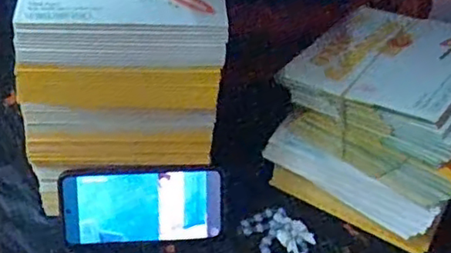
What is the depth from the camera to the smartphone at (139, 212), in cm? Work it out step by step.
Opposite edges: (59, 209), (221, 203)
Real span across the view ≈ 16.1 cm
Span in the image = sqrt((221 - 59)^2 + (209 - 203)^2) = 162 px
Focal length ≈ 610 px
Distance = focal length * real span / span in the image = 610 * 16.1 / 162 = 60.6 cm
